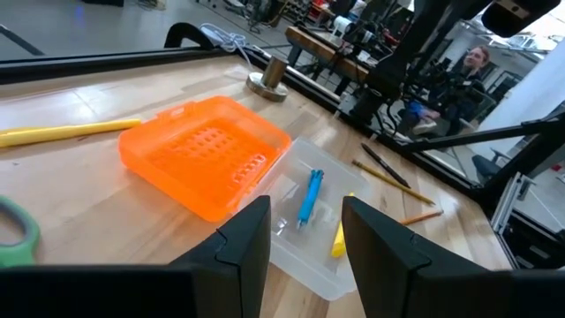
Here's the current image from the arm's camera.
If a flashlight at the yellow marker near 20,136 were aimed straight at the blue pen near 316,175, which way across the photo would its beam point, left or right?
Right.
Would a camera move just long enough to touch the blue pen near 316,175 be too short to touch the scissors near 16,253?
No.
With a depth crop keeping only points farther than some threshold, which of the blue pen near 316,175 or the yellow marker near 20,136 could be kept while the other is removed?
The blue pen.
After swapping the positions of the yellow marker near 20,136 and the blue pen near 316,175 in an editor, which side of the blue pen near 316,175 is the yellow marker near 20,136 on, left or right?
Right.
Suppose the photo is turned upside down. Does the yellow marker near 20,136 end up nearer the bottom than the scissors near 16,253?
Yes.
